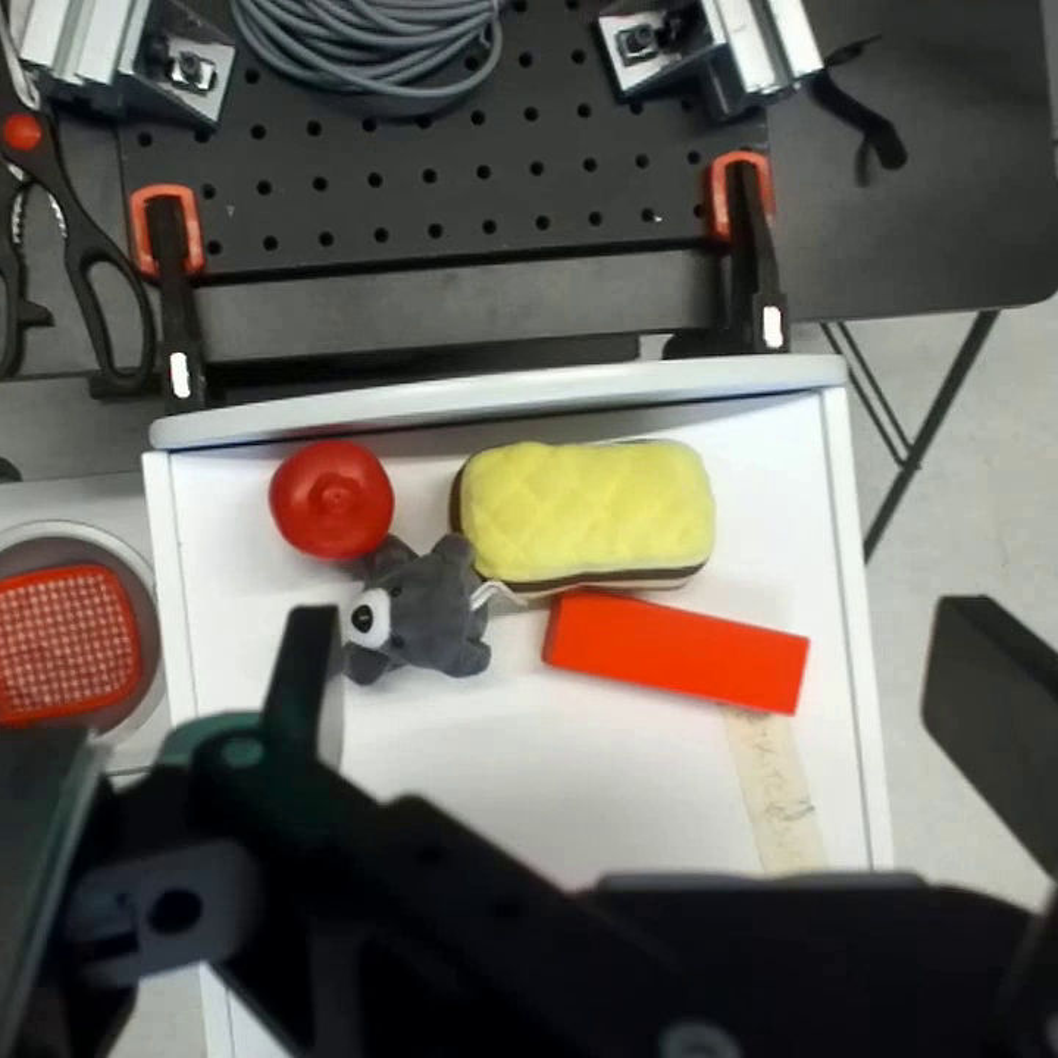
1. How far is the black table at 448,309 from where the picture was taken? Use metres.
Around 0.516 metres.
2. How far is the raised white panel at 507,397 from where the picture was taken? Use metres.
Around 0.336 metres.
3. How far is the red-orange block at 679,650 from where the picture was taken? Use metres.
Around 0.380 metres.
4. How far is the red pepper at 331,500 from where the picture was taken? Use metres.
Around 0.334 metres.
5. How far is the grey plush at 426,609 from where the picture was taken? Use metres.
Around 0.334 metres.
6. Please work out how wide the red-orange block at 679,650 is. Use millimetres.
Around 29 millimetres.
